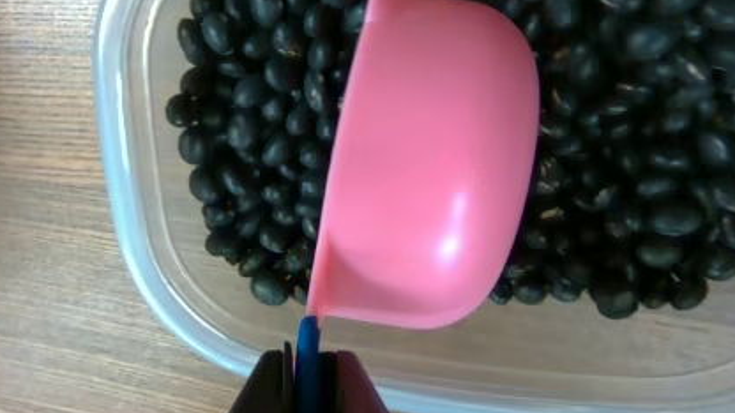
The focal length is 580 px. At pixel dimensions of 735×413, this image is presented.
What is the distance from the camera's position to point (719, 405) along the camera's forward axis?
0.427ft

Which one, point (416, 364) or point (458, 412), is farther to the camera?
point (416, 364)

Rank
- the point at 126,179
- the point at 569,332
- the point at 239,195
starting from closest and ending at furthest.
the point at 126,179 → the point at 239,195 → the point at 569,332

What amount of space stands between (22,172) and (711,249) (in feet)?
0.790

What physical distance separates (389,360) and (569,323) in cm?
6.7

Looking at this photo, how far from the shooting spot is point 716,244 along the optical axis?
0.146 m

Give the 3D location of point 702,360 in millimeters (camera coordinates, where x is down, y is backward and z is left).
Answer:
(51, -206, -111)

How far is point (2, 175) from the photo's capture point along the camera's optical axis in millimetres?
227

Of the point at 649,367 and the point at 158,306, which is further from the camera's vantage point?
the point at 649,367

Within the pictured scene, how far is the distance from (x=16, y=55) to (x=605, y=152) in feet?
0.683

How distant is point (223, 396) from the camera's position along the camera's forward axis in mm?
250

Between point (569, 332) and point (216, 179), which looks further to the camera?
point (569, 332)

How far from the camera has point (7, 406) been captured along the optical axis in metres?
0.279

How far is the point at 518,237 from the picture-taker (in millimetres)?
162

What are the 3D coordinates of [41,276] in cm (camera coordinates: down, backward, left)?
(3.1, -24.4, 14.6)

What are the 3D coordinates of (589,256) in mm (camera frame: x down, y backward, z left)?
(13, -156, -57)

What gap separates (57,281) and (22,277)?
0.019 meters

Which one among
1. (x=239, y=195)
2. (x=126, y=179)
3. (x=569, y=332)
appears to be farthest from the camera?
(x=569, y=332)

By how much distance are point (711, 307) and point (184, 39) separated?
0.601ft

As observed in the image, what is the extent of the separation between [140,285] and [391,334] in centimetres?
11.0

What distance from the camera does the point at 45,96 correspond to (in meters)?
0.210

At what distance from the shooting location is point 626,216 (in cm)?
14.9

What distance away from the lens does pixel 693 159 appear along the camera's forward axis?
0.142 m
